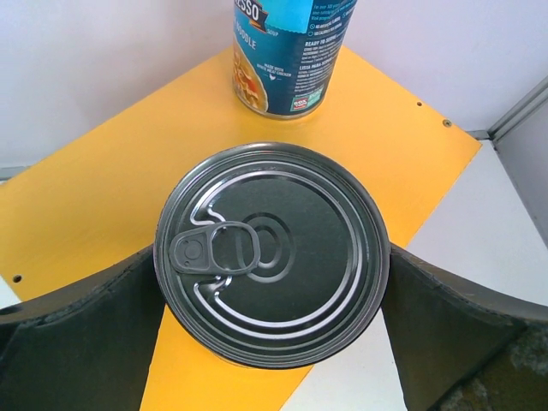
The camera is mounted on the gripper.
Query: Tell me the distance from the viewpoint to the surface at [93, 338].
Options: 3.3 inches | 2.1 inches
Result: 3.3 inches
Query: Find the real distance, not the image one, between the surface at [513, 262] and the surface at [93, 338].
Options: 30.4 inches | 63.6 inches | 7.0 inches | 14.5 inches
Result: 30.4 inches
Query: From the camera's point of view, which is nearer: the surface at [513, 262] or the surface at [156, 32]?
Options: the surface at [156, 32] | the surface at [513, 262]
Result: the surface at [156, 32]
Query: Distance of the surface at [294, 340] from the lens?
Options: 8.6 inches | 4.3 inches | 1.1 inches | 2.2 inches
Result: 4.3 inches
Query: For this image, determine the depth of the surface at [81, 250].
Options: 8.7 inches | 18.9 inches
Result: 8.7 inches
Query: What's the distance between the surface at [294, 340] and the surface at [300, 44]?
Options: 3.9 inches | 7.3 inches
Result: 7.3 inches
